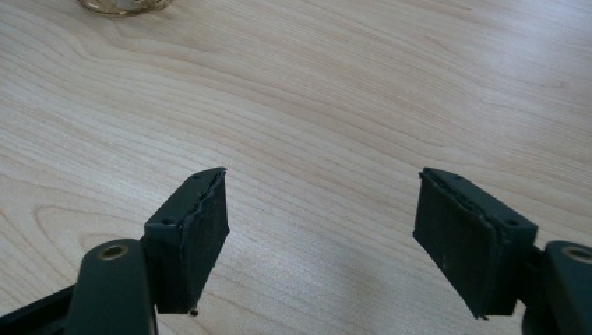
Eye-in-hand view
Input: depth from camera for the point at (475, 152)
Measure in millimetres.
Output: 172 mm.
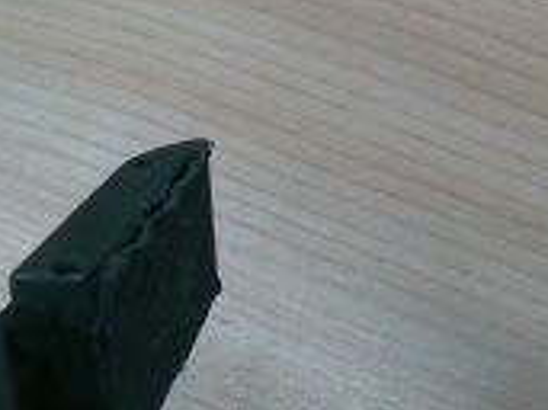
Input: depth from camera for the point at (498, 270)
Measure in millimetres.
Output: 141 mm.
